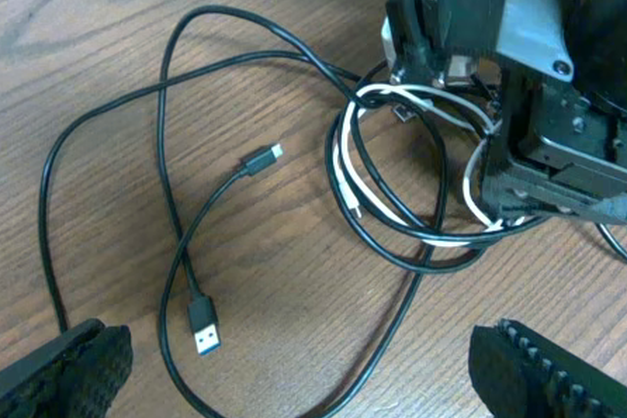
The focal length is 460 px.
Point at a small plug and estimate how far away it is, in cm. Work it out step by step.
Location: (201, 310)
Edge pixels: (198, 297), (209, 353)
Apparent span = √((209 - 198)² + (353 - 297)²) = 57 px
Physical span ≈ 3.0 cm
Distance from the camera = focal length × physical span / apparent span = 460 × 3.0 / 57 = 24.2 cm
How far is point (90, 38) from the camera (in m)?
0.336
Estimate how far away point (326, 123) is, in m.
0.311
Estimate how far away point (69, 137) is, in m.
0.305
